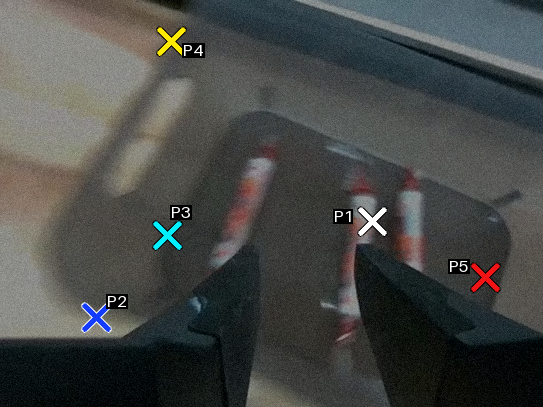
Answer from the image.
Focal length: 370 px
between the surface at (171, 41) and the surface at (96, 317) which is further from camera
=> surface at (171, 41)
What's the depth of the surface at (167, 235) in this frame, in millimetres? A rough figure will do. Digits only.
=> 209
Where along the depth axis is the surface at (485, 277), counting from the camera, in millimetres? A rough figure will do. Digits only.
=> 196
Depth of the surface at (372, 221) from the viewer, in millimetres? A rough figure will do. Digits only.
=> 205
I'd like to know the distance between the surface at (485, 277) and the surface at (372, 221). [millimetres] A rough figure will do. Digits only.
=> 68
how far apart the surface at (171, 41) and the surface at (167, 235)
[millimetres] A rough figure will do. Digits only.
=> 130
